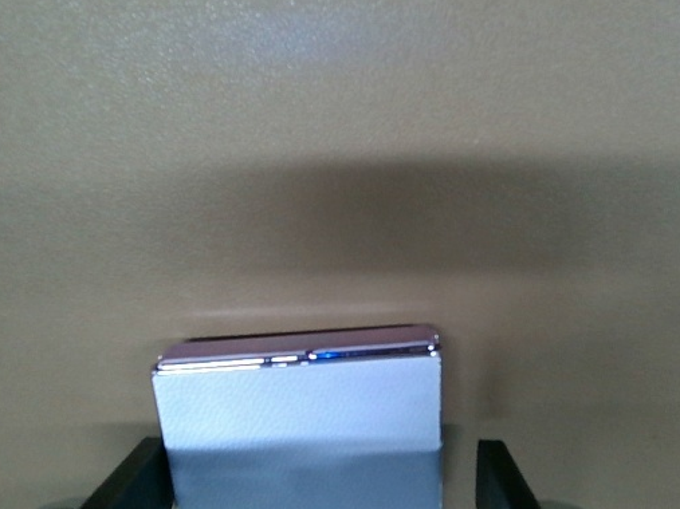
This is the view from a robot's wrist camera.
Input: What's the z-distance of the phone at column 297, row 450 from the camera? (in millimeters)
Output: Roughly 138 mm from the viewpoint.
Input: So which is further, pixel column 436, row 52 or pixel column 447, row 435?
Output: Pixel column 447, row 435, it's more distant.
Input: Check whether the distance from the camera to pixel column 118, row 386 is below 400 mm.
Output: yes
